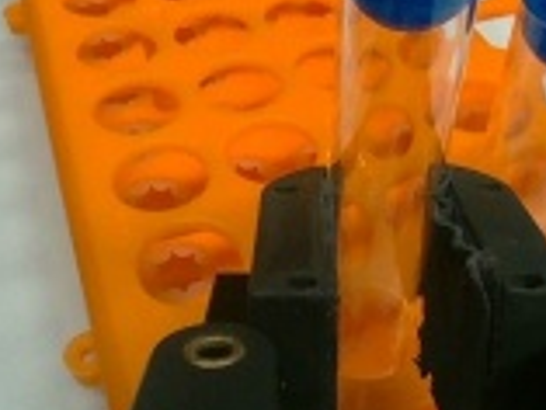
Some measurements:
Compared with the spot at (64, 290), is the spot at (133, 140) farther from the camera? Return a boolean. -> False
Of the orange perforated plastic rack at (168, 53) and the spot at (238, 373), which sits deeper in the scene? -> The orange perforated plastic rack at (168, 53).
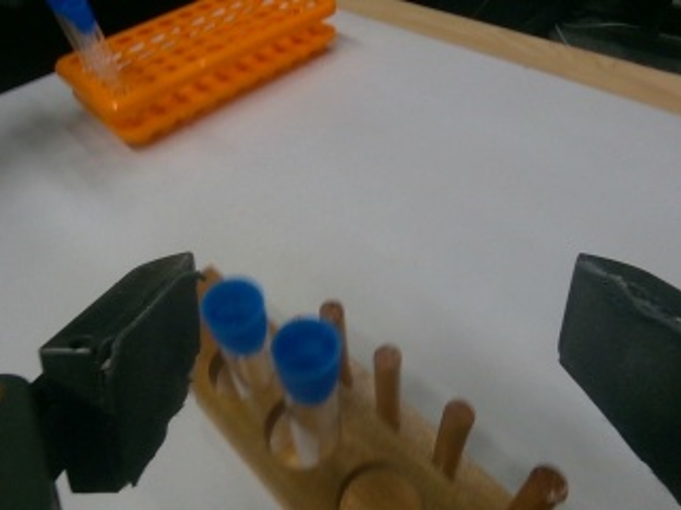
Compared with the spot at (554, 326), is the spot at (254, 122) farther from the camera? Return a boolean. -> True
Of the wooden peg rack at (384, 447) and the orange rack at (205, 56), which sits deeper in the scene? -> The orange rack.
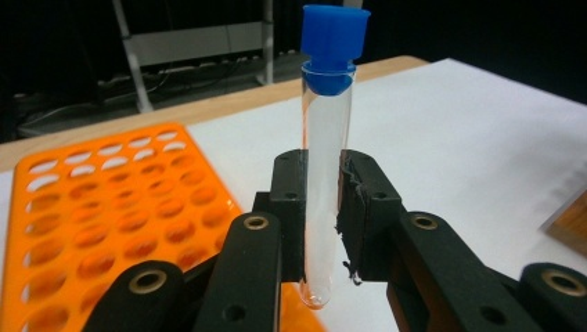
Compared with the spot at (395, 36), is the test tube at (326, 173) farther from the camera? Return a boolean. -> False
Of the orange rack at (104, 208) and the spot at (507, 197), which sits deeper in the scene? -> The spot at (507, 197).
